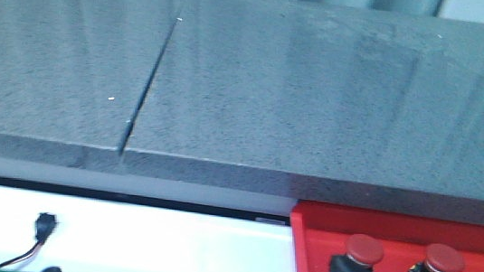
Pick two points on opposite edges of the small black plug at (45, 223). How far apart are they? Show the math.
Physical size ≈ 3.4 cm
Edges: (37, 240), (50, 214)
Apparent size = sqrt((50 - 37)^2 + (240 - 214)^2) = 29 px
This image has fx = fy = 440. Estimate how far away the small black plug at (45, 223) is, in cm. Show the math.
Distance = focal length * physical size / apparent size = 440 * 3.4 / 29 = 51.6 cm
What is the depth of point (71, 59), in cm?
68.0
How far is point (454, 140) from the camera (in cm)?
59.1
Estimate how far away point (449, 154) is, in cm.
56.3
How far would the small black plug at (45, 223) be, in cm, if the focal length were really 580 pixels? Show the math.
Distance = focal length * physical size / apparent size = 580 * 3.4 / 29 = 68.0 cm
